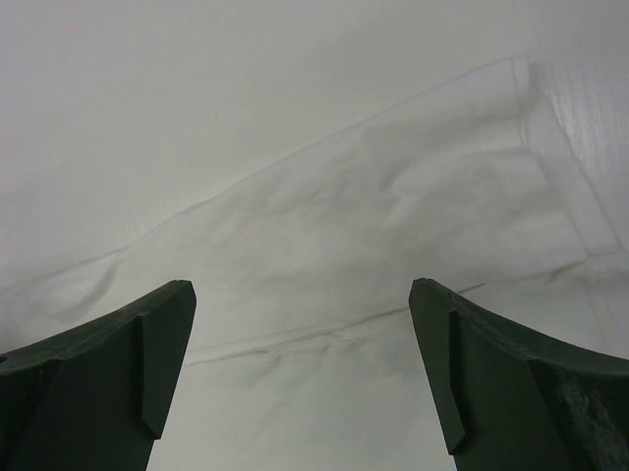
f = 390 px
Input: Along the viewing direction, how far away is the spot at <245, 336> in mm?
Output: 265
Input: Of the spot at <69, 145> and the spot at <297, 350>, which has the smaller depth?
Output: spot at <297, 350>
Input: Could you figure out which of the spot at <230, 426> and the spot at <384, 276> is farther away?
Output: spot at <230, 426>
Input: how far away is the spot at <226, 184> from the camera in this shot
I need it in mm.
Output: 263
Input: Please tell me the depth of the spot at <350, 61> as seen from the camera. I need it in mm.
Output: 225
